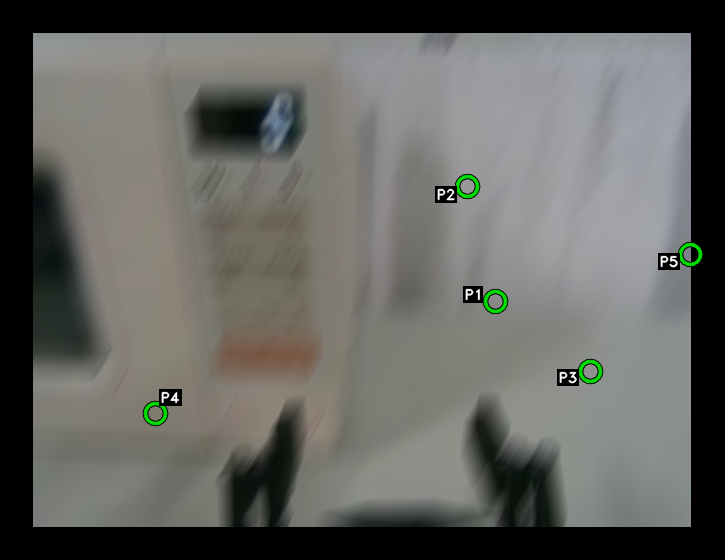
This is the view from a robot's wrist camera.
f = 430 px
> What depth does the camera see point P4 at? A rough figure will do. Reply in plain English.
Depth: 0.28 metres.
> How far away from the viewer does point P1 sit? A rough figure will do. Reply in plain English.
0.60 metres, roughly.
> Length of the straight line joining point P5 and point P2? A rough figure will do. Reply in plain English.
Around 0.31 metres, point to point.
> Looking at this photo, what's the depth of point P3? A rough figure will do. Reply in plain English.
Its depth is about 0.40 metres.
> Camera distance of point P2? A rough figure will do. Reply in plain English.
It's 0.55 metres away.
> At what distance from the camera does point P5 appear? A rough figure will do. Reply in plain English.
The camera is 0.56 metres from point P5.
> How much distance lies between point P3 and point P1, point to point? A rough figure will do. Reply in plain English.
Close to 0.21 metres.
